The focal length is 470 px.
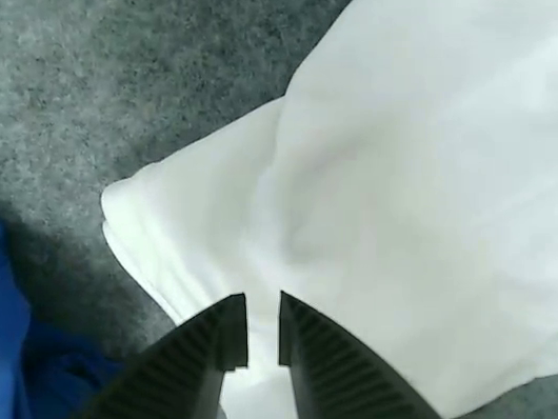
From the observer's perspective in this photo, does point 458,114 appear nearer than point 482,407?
Yes

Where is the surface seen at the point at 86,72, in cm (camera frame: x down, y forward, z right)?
(-4.5, 15.7, -6.3)

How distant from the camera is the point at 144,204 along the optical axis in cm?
16.7

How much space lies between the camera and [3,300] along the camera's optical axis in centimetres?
14.8

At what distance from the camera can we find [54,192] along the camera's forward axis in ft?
0.550

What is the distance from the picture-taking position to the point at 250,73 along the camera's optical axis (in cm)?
15.5

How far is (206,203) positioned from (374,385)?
0.094 m

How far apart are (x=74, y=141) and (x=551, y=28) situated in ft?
0.514

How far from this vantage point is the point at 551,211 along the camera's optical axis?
0.162 meters

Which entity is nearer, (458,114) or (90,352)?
(458,114)

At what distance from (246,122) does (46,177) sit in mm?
73

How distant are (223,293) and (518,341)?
4.32 inches

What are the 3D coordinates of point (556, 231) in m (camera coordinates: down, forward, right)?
(0.007, 0.164, 0.095)

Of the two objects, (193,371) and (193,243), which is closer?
(193,371)

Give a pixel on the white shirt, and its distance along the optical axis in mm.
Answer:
(413, 163), 160 mm

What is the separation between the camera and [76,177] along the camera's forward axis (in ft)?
0.544

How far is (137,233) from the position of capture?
0.170 meters

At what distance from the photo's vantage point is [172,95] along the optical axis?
15.8cm
